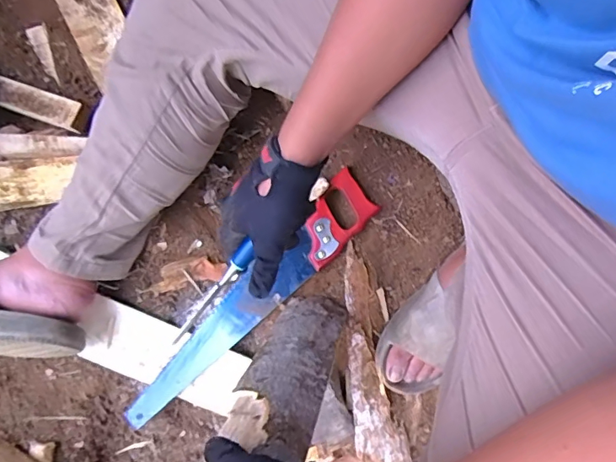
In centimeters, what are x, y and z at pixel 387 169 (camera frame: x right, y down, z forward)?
(12.6, -9.8, 72.3)

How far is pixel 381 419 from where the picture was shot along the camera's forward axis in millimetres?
679

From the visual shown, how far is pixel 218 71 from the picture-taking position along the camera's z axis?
55.9 cm

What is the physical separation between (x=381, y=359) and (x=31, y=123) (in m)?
0.670

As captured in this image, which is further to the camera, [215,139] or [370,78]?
[215,139]

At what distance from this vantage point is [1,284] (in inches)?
26.76

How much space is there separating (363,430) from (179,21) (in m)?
0.583

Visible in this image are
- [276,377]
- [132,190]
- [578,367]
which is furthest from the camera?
[132,190]

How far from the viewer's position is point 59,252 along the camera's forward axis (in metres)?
0.668

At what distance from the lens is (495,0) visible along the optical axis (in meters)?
0.317

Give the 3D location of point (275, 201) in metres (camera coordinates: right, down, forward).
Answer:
(-0.028, -0.029, 0.457)

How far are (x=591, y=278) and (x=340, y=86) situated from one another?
25.7cm

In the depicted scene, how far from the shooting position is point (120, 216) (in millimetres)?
658

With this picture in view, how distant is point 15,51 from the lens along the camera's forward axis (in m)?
0.796

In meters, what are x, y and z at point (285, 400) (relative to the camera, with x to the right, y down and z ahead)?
(-0.018, 0.157, 0.460)

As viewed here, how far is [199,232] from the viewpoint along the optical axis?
0.742 meters

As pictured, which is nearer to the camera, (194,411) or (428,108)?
(428,108)

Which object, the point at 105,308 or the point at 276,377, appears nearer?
the point at 276,377

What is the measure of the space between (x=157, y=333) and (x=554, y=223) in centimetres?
57.2

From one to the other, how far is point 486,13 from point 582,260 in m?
0.201

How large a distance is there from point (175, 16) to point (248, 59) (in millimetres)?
100

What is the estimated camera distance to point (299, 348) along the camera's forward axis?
0.553 m

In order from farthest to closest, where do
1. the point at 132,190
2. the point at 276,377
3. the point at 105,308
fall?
the point at 105,308 > the point at 132,190 > the point at 276,377
